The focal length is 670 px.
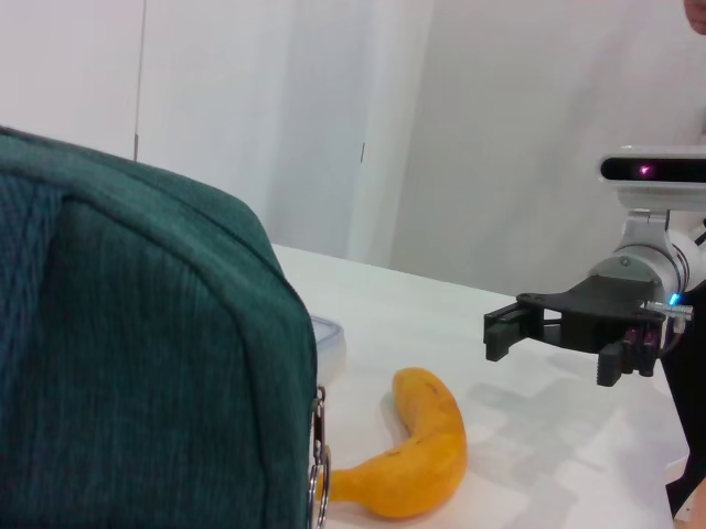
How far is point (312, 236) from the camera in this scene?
1.160 meters

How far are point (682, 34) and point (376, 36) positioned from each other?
2.091 feet

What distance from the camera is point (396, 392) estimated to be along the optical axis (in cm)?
47.8

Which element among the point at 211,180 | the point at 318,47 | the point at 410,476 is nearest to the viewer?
the point at 410,476

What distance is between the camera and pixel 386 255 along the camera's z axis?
1547 mm

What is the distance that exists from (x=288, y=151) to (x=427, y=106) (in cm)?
56.4

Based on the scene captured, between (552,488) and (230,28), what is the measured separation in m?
0.618

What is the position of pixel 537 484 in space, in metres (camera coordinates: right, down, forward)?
(0.116, 0.131, 0.409)

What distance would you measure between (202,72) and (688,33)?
1.048 meters

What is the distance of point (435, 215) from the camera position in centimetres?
150.5

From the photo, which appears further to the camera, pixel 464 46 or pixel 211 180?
pixel 464 46

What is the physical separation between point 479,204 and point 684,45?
0.503 metres

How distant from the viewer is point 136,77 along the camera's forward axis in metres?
0.668

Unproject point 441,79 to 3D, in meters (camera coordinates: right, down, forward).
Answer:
(0.205, -0.403, 1.449)

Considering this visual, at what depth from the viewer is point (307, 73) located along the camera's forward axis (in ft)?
3.239

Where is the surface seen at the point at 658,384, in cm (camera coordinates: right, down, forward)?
(28.9, 10.9, 62.9)

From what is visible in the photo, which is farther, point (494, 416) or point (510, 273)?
point (510, 273)

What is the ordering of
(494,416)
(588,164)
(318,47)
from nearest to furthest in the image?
1. (494,416)
2. (318,47)
3. (588,164)

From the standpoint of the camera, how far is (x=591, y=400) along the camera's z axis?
22.00 inches

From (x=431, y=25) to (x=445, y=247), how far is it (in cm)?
47.6

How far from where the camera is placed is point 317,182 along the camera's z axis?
1.119 meters

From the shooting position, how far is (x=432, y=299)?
80.9 cm

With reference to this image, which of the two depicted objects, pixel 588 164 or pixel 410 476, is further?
pixel 588 164
